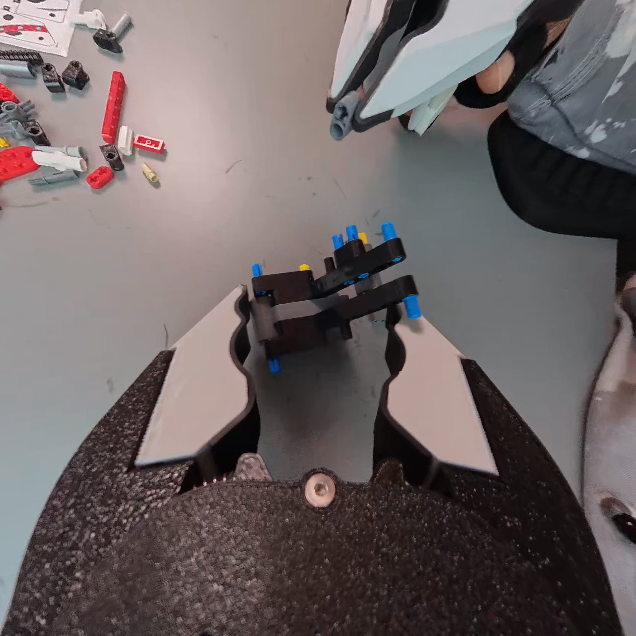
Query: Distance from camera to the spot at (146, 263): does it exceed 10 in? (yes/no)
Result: No.
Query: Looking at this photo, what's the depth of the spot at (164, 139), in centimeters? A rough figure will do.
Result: Around 18 cm.
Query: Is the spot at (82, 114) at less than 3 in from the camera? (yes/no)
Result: No.
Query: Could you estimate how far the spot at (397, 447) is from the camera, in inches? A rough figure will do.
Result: Around 3 in.
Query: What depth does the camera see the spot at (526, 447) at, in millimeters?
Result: Around 64 mm.
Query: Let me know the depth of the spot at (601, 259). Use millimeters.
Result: Around 233 mm.
